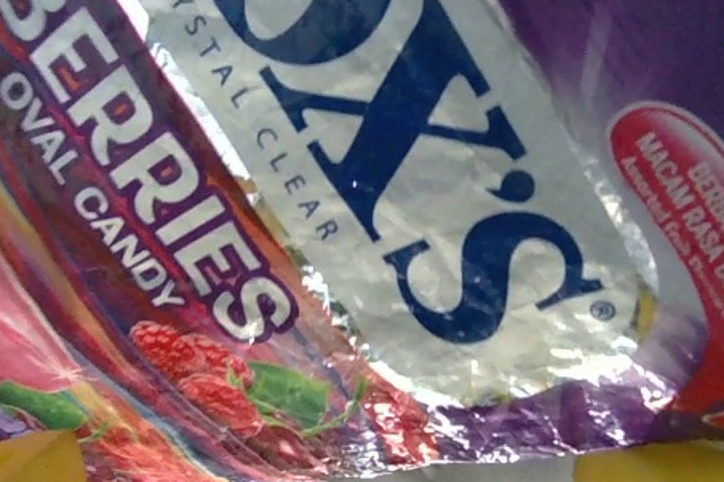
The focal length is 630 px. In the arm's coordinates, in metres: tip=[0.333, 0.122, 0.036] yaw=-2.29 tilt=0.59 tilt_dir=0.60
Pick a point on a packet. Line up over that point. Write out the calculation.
Packet: at (251, 165)
Spot straight below the gripper: (330, 458)
Offset right in the picture: about 0.001 m
Offset up in the picture: about 0.047 m
Picture right, in the arm's axes = (cos(yaw), sin(yaw)) = (cos(-2.29), sin(-2.29)) = (-0.659, -0.752)
Picture up, in the arm's axes = (-sin(yaw), cos(yaw)) = (0.752, -0.659)
Move = offset right * picture right + offset up * picture up = 0.001 * (-0.659, -0.752) + 0.047 * (0.752, -0.659) = (0.035, -0.032) m
Goal = tip + move = (0.333, 0.122) + (0.035, -0.032) = (0.368, 0.090) m
Distance to move = sqrt(0.035^2 + (-0.032)^2) = 0.047 m
Lined up to begin with (within 0.02 m)? 0.047 >= 0.02, so no
